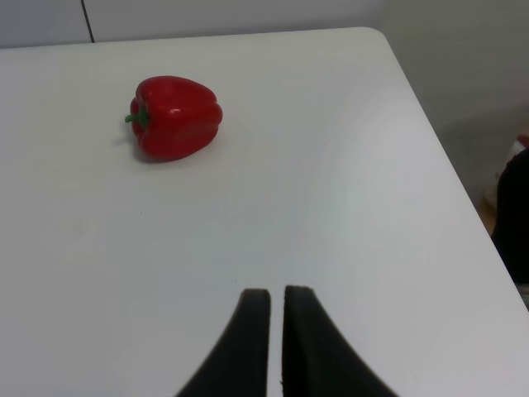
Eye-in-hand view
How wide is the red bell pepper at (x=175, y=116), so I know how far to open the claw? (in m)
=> 0.091 m.
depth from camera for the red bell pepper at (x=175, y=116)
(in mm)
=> 484 mm.
